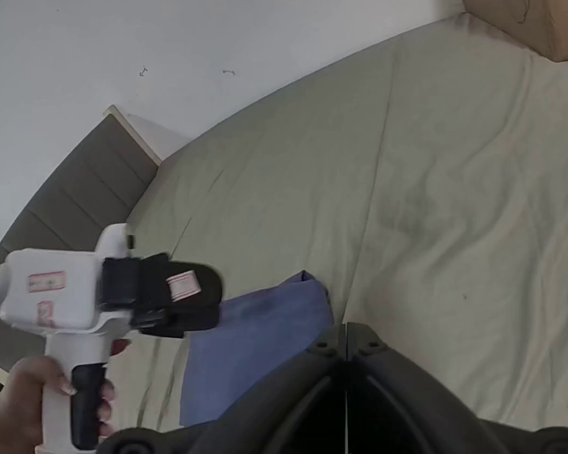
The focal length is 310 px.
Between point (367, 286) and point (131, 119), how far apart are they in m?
1.43

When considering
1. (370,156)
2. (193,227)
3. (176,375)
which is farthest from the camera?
(193,227)

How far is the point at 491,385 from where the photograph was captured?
21.1 centimetres

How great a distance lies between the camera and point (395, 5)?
0.84 m

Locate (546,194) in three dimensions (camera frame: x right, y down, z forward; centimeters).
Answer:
(31.1, -3.3, 27.4)

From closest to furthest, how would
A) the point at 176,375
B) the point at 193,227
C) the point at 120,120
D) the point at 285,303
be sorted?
the point at 285,303 → the point at 176,375 → the point at 193,227 → the point at 120,120

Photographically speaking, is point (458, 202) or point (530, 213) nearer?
point (530, 213)

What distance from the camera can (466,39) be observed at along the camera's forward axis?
0.62m

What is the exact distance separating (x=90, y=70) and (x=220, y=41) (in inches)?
27.41

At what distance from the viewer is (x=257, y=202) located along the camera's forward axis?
0.63 metres

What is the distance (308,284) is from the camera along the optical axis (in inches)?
15.77

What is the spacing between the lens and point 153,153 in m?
1.46

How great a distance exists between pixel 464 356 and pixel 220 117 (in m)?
1.30

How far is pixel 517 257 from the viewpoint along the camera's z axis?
0.26 meters

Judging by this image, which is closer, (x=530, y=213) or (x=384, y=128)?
(x=530, y=213)

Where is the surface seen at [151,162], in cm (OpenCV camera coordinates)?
(-66.4, -29.9, 142.8)

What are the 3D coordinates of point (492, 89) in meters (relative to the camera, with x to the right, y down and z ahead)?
(0.382, -0.256, 0.441)

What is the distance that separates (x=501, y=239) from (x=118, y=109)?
1.59 metres

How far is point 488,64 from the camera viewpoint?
0.50m

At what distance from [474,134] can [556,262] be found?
25.7 cm

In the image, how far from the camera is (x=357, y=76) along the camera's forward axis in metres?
0.80

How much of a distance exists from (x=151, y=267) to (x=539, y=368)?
33.8 centimetres

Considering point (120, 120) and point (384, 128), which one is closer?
point (384, 128)
